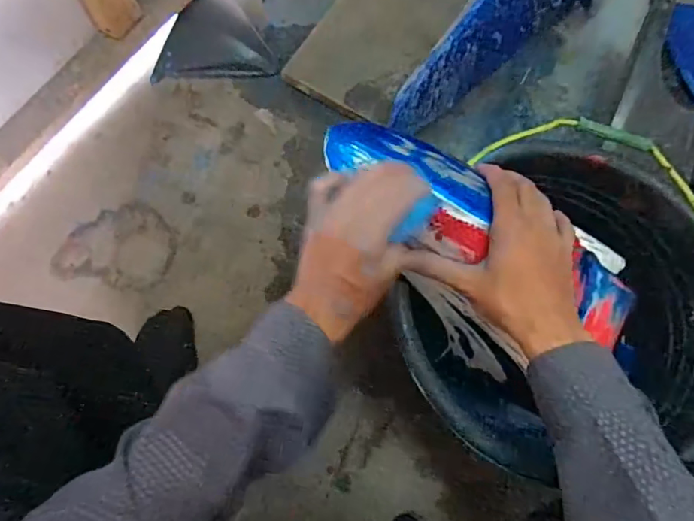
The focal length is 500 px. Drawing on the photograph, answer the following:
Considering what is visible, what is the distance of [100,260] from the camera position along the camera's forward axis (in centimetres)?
73.5

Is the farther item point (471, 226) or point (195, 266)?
point (195, 266)

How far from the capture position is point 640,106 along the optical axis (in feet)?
2.329

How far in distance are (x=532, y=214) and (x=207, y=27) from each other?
666 millimetres

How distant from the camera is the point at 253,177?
0.796 meters

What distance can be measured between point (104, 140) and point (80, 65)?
12.1 cm

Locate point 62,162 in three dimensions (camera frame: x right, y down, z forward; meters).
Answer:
(-0.459, -0.157, 0.755)

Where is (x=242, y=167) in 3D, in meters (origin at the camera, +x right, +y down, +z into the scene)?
(-0.175, -0.154, 0.798)

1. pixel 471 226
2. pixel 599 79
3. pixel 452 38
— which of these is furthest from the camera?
pixel 599 79

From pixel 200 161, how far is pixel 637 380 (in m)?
0.660

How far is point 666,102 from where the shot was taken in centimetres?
70.2

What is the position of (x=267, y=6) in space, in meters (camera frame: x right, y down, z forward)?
(-0.150, -0.468, 0.875)

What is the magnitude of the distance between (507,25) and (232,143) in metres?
0.442

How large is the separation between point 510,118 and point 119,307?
663 millimetres

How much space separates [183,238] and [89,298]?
6.23 inches

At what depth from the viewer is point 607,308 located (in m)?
0.523

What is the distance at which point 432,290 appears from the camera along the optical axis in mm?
479

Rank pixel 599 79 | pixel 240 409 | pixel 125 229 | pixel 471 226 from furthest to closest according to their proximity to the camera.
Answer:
pixel 599 79 → pixel 125 229 → pixel 471 226 → pixel 240 409

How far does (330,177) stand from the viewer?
0.408m

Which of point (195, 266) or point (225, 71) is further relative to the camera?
point (225, 71)

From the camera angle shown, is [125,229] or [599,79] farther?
[599,79]

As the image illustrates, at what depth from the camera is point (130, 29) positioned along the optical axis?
2.311 feet

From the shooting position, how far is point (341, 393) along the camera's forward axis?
718mm
